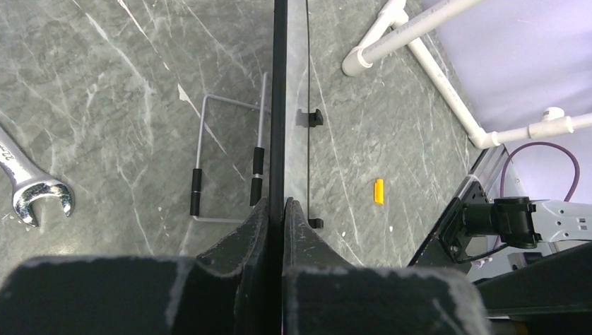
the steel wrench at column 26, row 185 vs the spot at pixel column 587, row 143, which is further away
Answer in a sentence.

Seen from the camera, of the steel wrench at column 26, row 185 and the spot at pixel column 587, row 143 the further one is the spot at pixel column 587, row 143.

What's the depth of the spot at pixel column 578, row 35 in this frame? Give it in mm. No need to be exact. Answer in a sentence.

The distance from the camera to the spot at pixel column 578, row 35 comes out to 588 mm.

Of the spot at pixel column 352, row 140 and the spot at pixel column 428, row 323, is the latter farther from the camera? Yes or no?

No.

